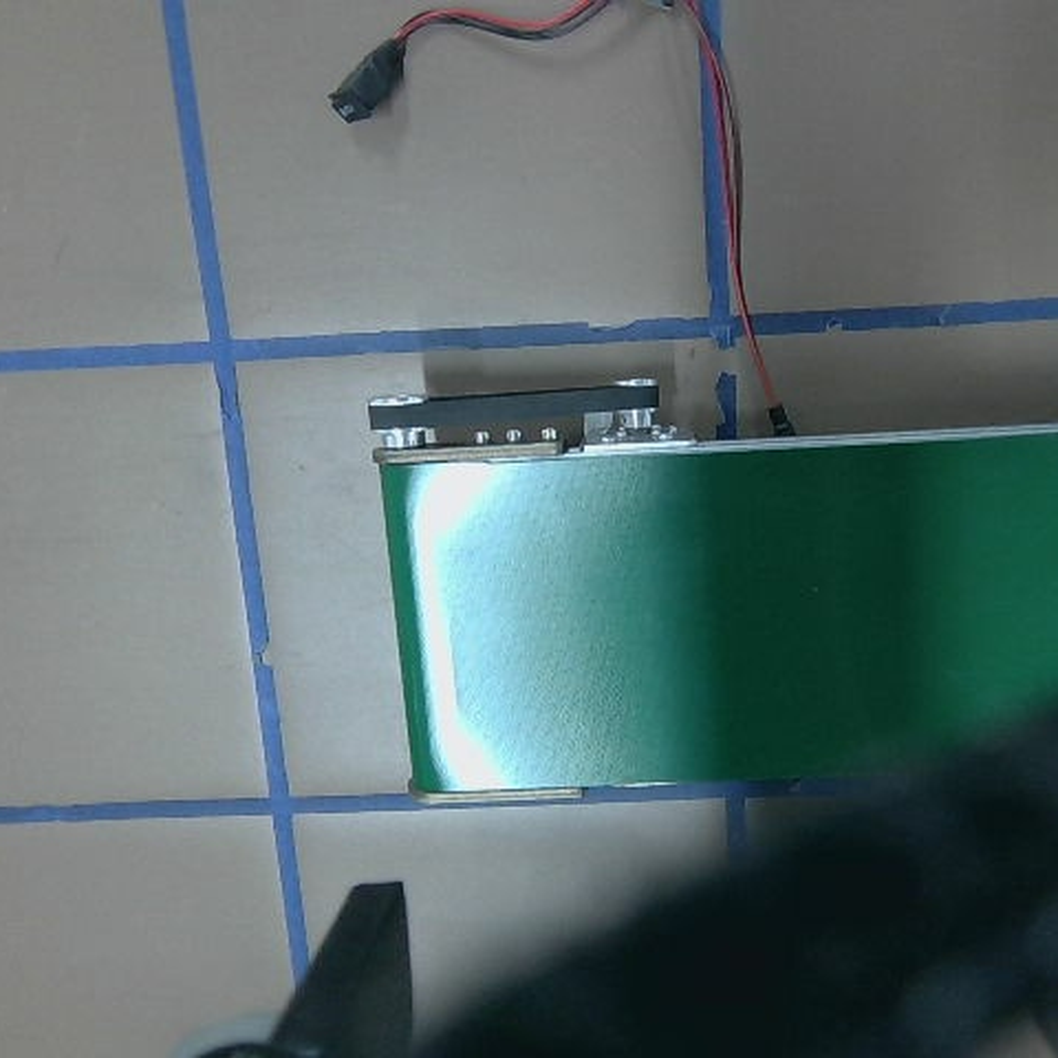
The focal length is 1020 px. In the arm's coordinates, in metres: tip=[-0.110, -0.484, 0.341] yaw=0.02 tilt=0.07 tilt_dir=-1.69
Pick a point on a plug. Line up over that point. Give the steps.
Plug: at (371, 82)
Spot straight below the gripper: (669, 550)
Error right in the picture ~ -0.126 m
Error up in the picture ~ 0.202 m
Picture right, in the arm's axes = (cos(yaw), sin(yaw)) = (cos(0.02), sin(0.02)) = (1.000, 0.020)
Picture up, in the arm's axes = (-sin(yaw), cos(yaw)) = (-0.020, 1.000)
Move = error right * picture right + error up * picture up = -0.126 * (1.000, 0.020) + 0.202 * (-0.020, 1.000) = (-0.130, 0.199) m
New position = tip + move = (-0.110, -0.484) + (-0.130, 0.199) = (-0.240, -0.285) m
Distance to move = sqrt((-0.130)**2 + 0.199**2) = 0.238 m
Lined up before the move (within 0.02 m)? 0.238 >= 0.02, so no
